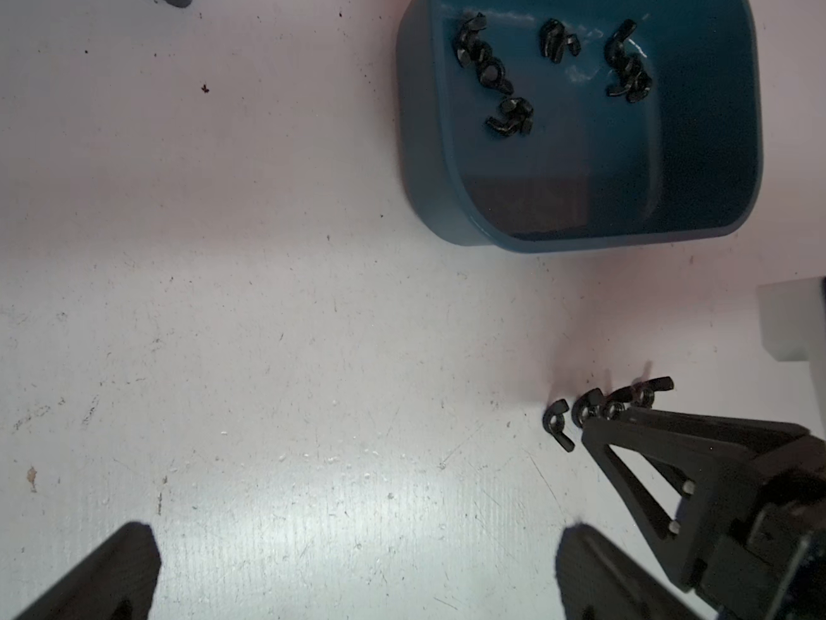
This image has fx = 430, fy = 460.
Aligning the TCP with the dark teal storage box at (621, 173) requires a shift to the right.
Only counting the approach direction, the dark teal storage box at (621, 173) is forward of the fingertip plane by 26.8cm.
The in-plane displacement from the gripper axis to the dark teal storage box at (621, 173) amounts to 20.2cm to the right and 2.8cm up.
